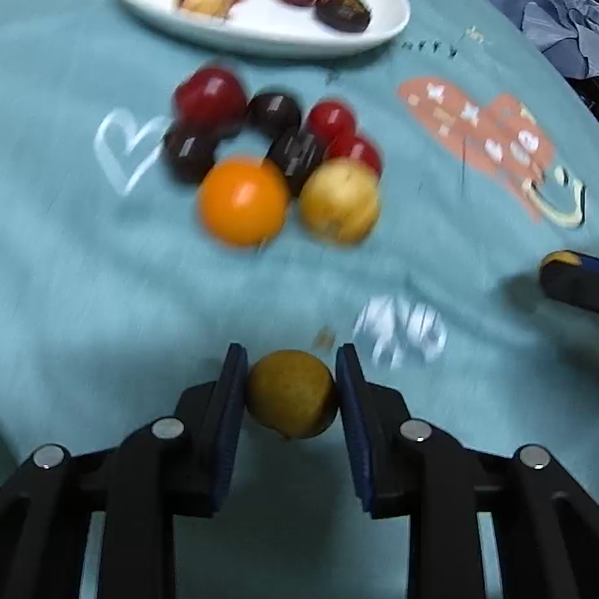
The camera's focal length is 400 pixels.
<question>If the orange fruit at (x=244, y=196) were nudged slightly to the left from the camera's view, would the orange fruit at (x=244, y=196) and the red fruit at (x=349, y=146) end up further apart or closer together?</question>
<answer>further apart</answer>
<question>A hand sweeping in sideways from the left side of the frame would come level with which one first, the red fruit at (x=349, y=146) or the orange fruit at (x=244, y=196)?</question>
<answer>the orange fruit</answer>
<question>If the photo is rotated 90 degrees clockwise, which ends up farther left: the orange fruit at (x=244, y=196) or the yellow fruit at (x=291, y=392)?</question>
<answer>the yellow fruit</answer>
